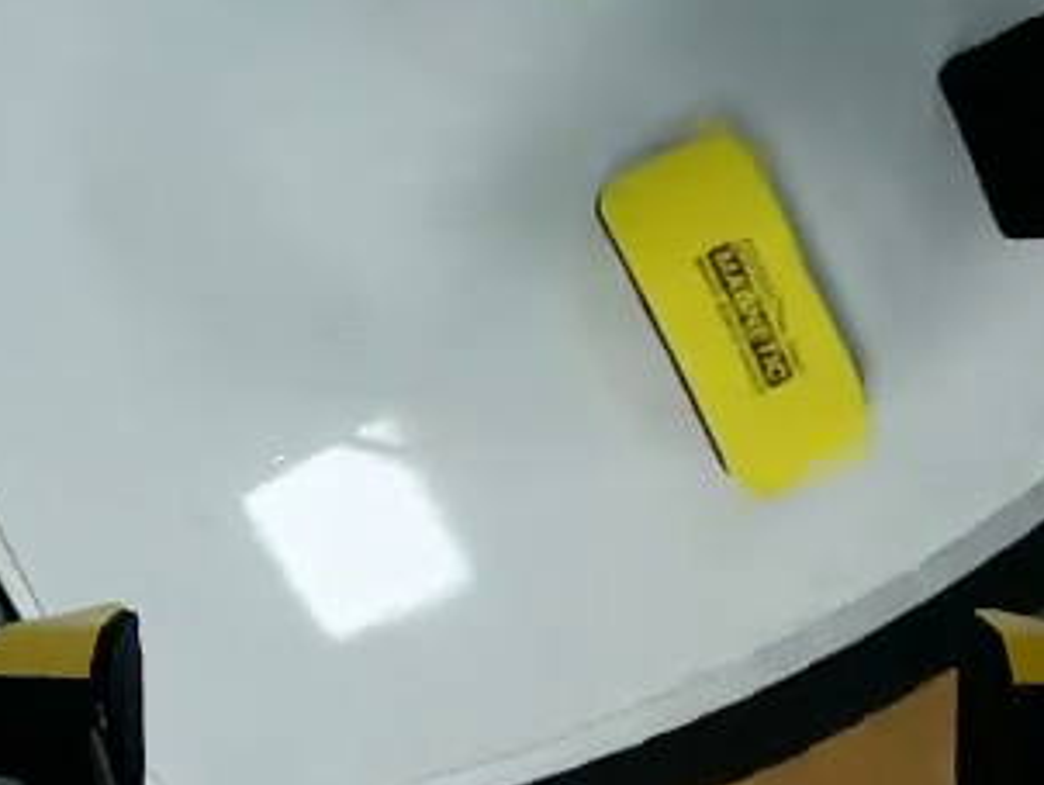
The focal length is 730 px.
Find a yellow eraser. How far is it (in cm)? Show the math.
Position in the image: (696, 226)
Endpoints: (662, 153), (818, 469)
Size in pixels = √((818 - 662)² + (469 - 153)²) = 352 px
Physical size ≈ 11.0 cm
Distance from the camera = focal length · physical size / size in pixels = 730 · 11.0 / 352 = 22.8 cm
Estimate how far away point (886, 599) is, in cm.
24.5
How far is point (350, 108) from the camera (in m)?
0.236
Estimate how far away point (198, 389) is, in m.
0.243
